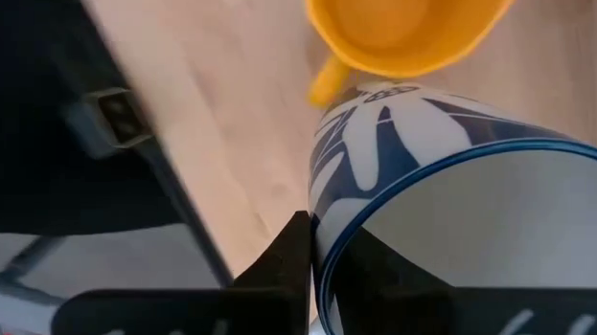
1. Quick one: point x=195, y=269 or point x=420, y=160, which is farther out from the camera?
point x=195, y=269
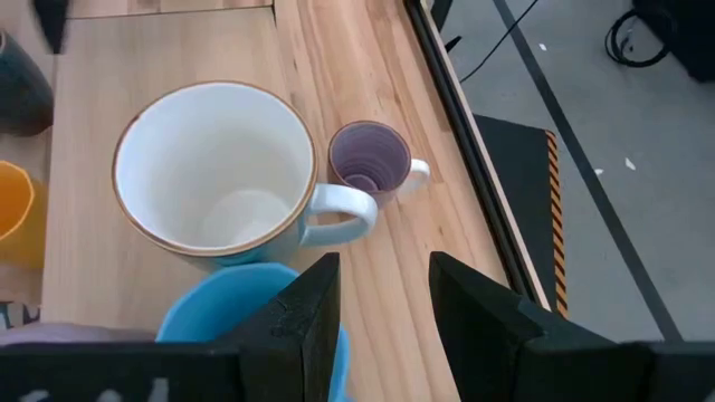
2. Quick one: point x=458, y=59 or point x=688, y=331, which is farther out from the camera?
point x=458, y=59
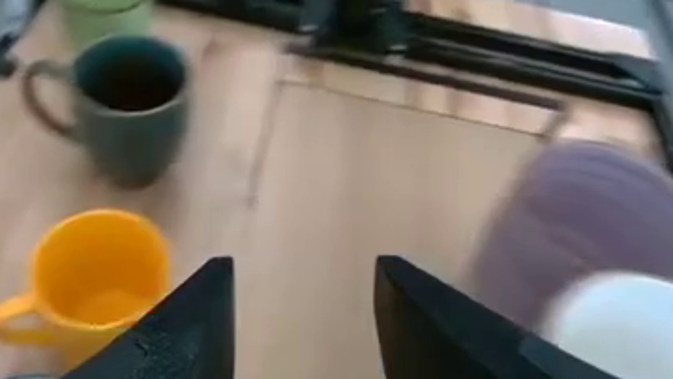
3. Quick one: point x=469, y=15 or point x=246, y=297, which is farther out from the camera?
point x=469, y=15
